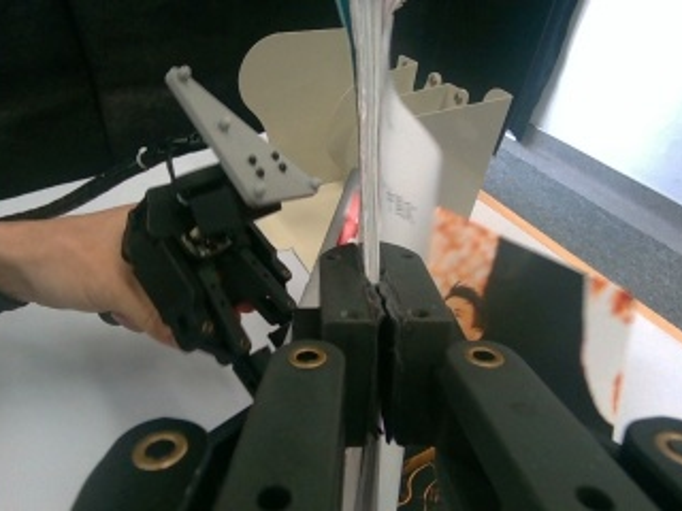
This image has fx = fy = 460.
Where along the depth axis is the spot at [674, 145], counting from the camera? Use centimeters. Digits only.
158
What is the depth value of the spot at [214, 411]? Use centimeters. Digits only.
32
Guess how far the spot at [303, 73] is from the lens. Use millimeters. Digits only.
424
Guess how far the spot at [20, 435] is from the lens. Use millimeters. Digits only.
302
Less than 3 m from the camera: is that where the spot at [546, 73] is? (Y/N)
Y
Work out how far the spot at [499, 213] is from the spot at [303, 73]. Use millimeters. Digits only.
266
